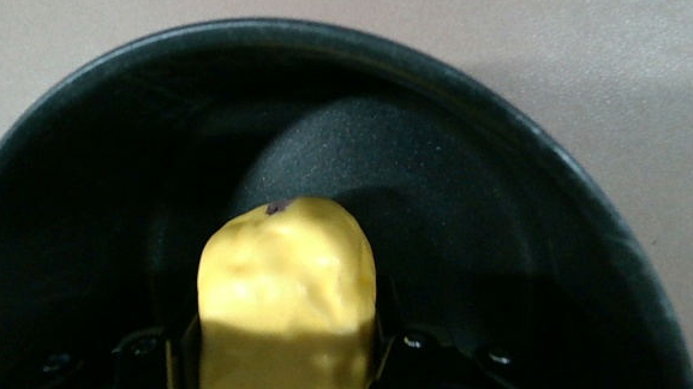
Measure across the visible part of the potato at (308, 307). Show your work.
Physical size ~ 4.8 cm
Endpoints: (198, 307), (375, 307)
Size in pixels = 375 - 198 = 177 px
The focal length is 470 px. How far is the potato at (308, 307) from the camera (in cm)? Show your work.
Distance from the camera = focal length * physical size / size in pixels = 470 * 4.8 / 177 = 12.7 cm
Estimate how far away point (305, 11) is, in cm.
18.0
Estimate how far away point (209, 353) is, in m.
0.12
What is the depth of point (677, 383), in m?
0.08
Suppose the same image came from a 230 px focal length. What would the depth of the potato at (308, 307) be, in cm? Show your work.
Distance from the camera = focal length * physical size / size in pixels = 230 * 4.8 / 177 = 6.2 cm
